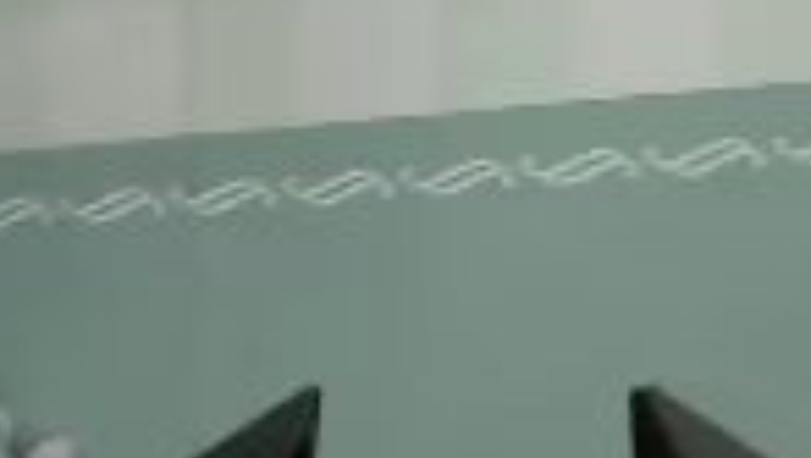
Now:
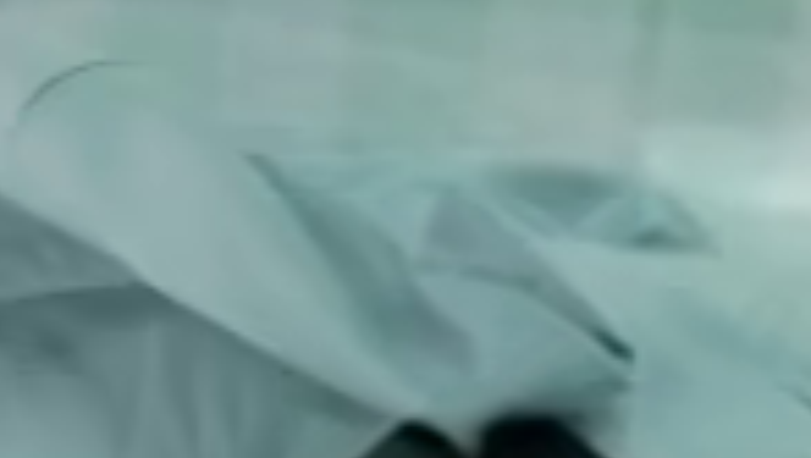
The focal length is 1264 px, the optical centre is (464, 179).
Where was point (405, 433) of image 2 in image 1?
on the gripper
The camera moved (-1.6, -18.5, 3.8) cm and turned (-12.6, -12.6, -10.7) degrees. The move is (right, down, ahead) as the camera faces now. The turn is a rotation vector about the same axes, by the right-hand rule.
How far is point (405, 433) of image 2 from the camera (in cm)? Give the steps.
Match in image 1: it moves with the camera, so can't triangulate
Depth by eye ≈ 17.4 cm
